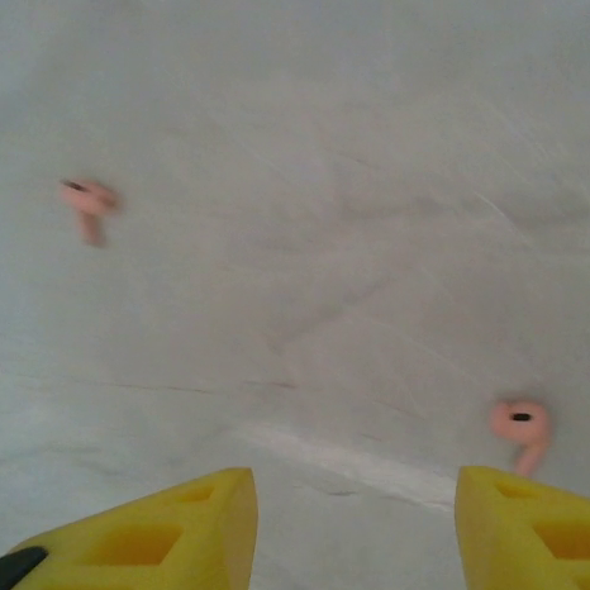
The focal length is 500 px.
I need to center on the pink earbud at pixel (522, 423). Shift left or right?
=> Right
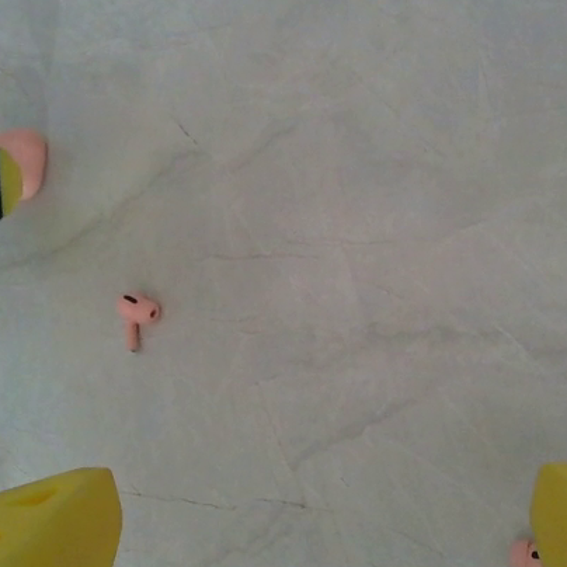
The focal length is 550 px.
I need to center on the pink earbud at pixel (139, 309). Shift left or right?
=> Left
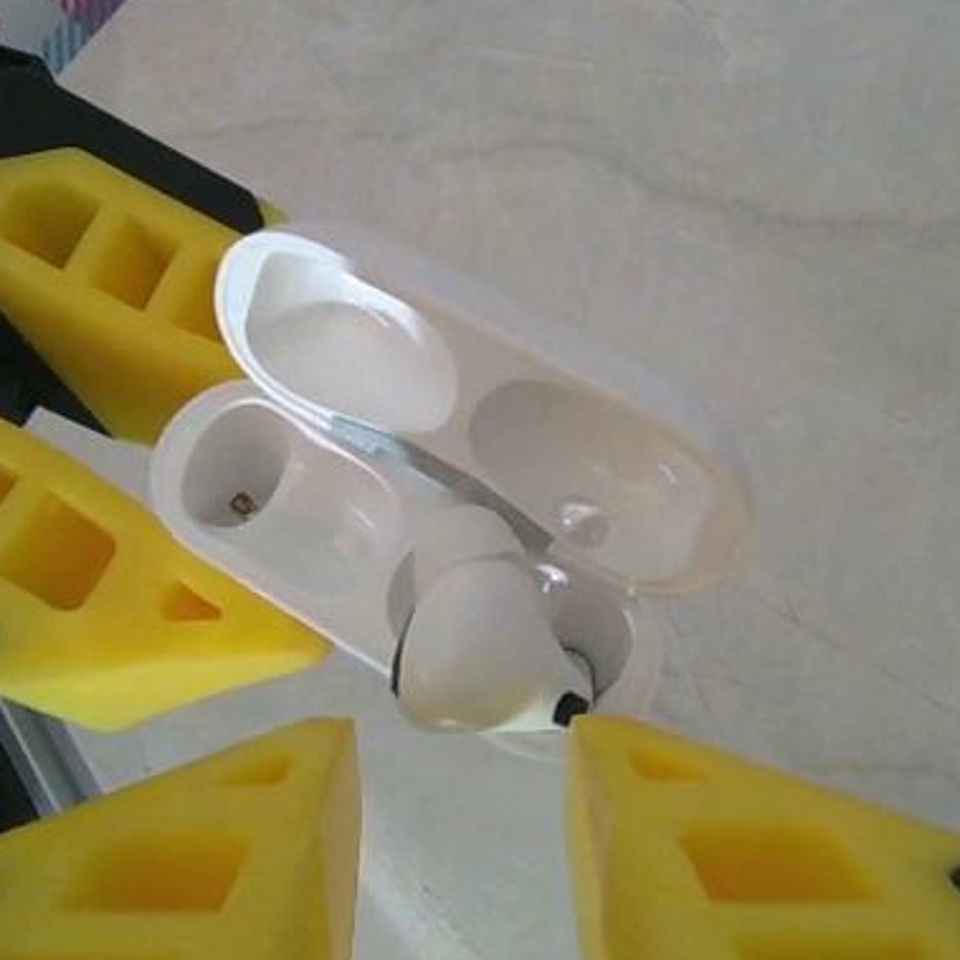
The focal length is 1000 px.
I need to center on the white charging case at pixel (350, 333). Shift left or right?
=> Left
